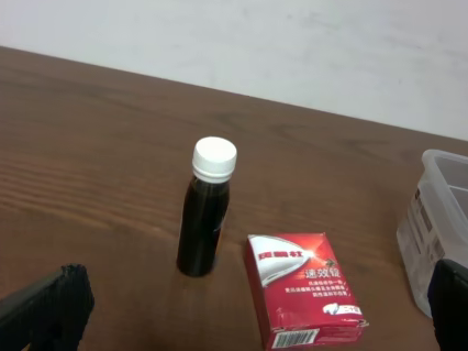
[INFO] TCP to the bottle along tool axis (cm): 13.9
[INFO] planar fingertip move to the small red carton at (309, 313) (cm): right by 4.0, then down by 13.3
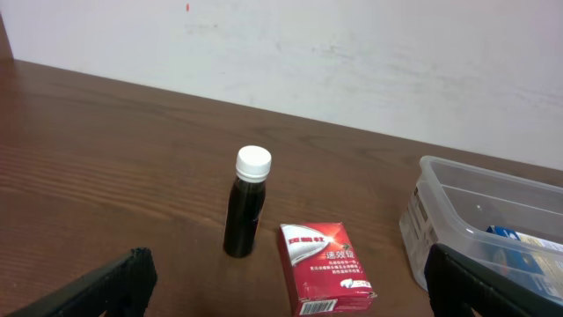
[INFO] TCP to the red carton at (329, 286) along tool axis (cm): 10.0
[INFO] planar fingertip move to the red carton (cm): right by 4.0, then down by 13.3
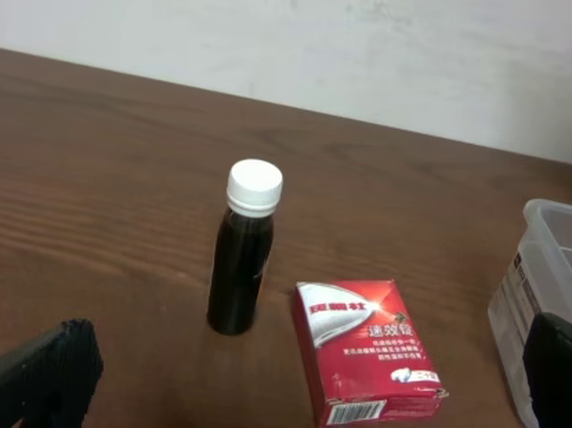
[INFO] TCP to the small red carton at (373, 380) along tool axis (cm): 10.0
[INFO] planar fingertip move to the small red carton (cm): right by 4.0, then down by 13.3
